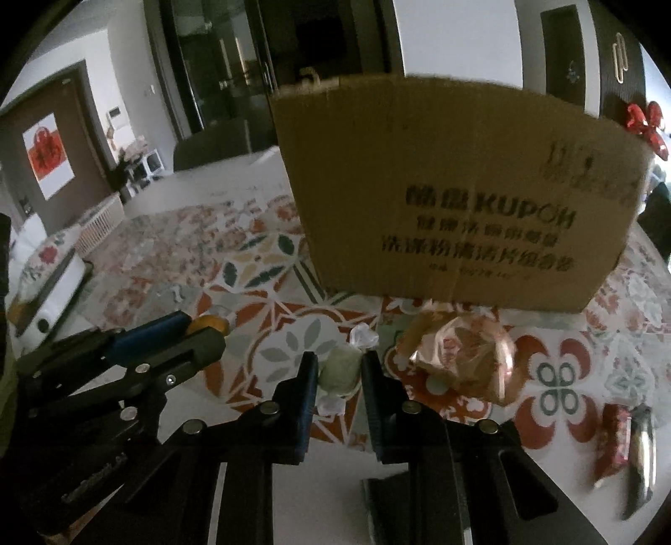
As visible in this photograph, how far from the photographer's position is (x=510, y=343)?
0.13m

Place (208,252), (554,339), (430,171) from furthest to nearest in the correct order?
1. (208,252)
2. (554,339)
3. (430,171)

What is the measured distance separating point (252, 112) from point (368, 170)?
167.2cm

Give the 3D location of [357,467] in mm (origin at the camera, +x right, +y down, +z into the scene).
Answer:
(10, 98, 117)

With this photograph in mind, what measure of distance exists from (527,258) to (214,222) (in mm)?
381

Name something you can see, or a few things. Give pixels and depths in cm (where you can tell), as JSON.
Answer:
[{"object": "shiny orange wrapped pastry", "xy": [466, 356], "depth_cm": 11.6}, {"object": "brown cardboard box", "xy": [453, 189], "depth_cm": 11.4}, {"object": "red packet", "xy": [615, 440]}, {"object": "dark wrapped bar", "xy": [642, 453]}, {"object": "pale green wrapped candy", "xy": [342, 369], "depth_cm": 11.3}]

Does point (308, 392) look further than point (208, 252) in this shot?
No

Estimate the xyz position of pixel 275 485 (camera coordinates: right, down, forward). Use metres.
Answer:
(-0.036, 0.112, 0.113)

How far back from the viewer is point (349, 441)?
0.420 feet

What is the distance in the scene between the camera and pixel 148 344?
4.36 inches

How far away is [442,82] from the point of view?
76mm

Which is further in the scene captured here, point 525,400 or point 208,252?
point 208,252

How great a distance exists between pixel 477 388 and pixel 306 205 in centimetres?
14.0

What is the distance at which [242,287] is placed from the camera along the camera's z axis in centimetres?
23.3

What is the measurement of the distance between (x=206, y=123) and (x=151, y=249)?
65.06 inches

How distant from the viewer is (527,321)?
0.514ft

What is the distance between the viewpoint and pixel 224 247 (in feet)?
0.95

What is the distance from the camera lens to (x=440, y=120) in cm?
9.0
